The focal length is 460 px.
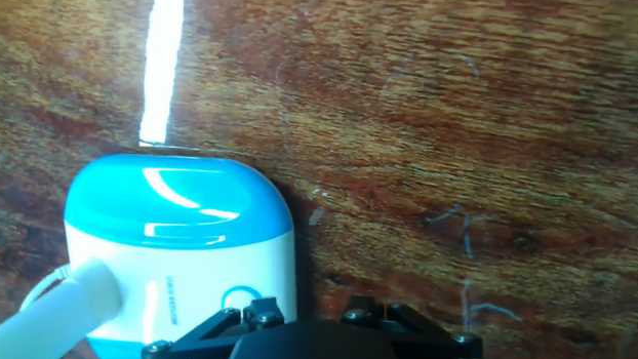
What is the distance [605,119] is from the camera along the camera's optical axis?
244mm

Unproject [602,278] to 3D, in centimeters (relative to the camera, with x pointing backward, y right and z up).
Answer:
(-26.7, 16.3, -5.7)

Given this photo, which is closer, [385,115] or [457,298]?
[385,115]

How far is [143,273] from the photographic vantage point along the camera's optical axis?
294 millimetres

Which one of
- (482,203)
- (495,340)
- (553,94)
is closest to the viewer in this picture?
(553,94)

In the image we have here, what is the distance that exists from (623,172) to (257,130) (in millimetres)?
207

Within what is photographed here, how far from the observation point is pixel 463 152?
0.868 ft

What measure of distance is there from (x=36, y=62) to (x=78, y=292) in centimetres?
15.4

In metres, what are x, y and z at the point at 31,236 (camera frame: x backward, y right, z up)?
(-0.351, -0.216, -0.043)

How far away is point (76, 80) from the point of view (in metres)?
0.305

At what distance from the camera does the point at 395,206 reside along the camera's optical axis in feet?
0.925

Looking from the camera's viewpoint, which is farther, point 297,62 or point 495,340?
point 495,340

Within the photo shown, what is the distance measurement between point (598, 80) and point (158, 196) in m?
0.255

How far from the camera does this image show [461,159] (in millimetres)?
266

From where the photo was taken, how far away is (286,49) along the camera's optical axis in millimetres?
270

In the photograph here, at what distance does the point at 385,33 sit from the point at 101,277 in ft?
0.748

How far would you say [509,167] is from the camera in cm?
26.1

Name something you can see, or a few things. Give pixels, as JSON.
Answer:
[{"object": "blue ring button", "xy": [235, 302]}]
